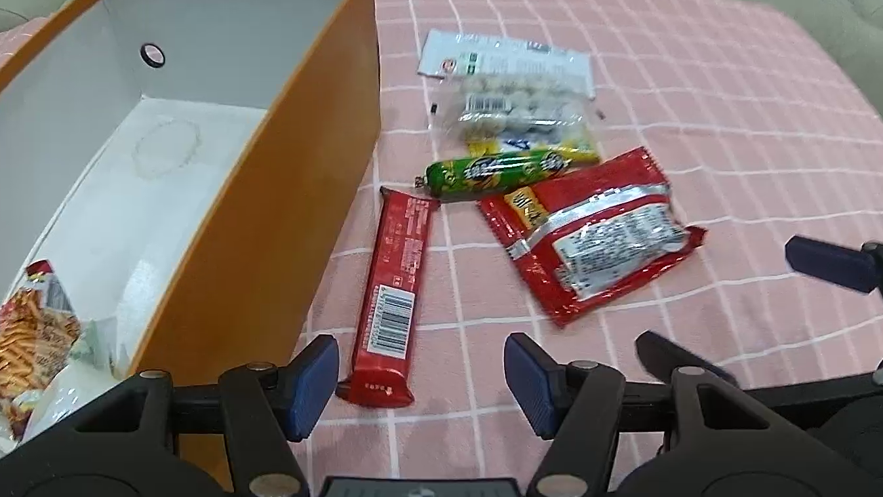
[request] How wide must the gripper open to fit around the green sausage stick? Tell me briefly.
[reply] Around 2.4 centimetres across.
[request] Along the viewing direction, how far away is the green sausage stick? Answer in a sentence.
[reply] It's 27.9 centimetres away.
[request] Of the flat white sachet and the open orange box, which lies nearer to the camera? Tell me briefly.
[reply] The open orange box.
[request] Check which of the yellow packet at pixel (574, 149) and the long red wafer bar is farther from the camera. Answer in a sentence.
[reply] It would be the yellow packet.
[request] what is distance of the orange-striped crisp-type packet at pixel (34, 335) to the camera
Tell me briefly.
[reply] Roughly 17.3 centimetres.
